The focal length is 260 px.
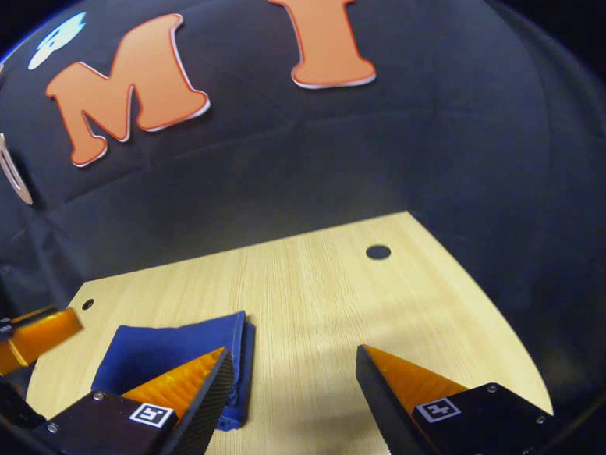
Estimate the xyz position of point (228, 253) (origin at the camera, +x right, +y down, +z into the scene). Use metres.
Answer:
(-0.199, 0.077, 0.647)

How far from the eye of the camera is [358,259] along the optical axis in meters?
0.512

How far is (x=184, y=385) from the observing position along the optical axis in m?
0.087

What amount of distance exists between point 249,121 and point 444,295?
49.8 cm

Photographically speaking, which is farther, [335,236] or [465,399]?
[335,236]

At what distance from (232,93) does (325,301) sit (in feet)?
1.505

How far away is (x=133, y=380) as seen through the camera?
27.2 cm

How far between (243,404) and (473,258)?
0.592 m

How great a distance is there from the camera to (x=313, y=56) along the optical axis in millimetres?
346

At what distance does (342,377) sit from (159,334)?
32.5 cm

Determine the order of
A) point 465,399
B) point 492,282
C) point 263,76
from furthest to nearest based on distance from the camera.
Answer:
point 492,282, point 263,76, point 465,399

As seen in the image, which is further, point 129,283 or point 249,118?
point 129,283

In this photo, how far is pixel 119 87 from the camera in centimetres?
31.3

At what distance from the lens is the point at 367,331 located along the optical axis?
1.165ft

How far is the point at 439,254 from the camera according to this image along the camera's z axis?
18.44 inches

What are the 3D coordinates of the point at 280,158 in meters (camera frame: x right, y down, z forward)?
(-0.043, -0.157, 0.484)

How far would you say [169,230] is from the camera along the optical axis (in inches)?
22.67
